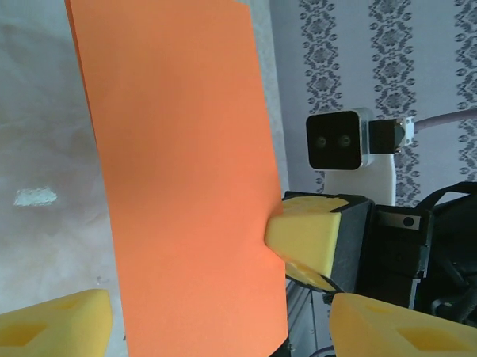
**what sideways move puts the gripper in line with the orange paper at (170,67)?**
20mm left

**How far ahead of the fingertips, along the approach axis, is the orange paper at (170,67)?**
62mm

